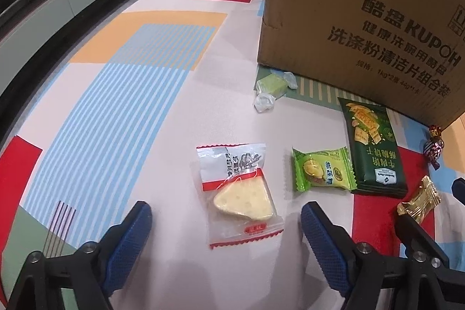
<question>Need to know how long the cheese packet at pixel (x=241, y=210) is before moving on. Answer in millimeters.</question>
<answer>58 mm or so.</answer>
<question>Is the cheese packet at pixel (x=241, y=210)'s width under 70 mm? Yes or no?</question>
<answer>yes</answer>
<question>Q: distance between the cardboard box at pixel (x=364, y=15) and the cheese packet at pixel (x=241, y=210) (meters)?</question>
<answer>Roughly 0.155 m.</answer>
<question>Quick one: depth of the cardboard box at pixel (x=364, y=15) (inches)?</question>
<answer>Looks like 4.2 in.</answer>
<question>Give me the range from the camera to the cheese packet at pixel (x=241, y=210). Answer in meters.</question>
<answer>About 0.116 m from the camera.</answer>
